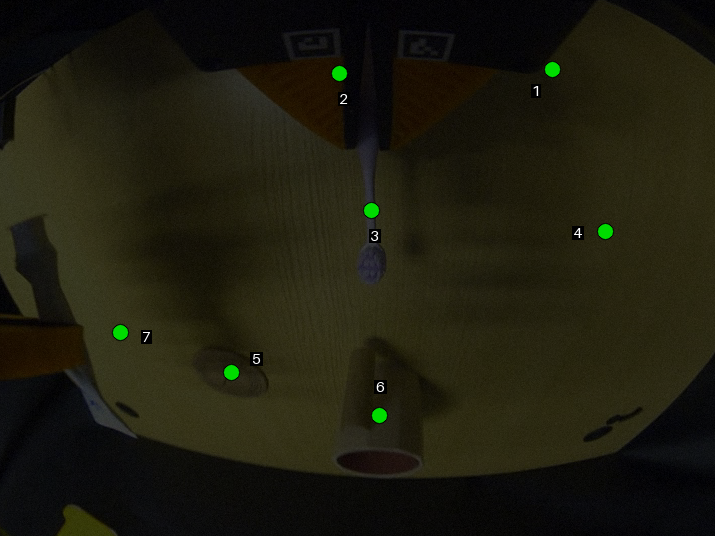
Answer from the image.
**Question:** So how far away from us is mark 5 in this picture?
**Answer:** Around 31 cm

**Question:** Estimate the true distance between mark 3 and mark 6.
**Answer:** Around 17 cm

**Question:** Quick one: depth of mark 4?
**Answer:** Around 18 cm

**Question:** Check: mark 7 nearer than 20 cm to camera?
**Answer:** No

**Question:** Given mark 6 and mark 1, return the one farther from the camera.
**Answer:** Mark 6

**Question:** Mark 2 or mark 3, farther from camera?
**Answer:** Mark 3

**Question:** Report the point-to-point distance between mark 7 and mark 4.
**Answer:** Around 48 cm

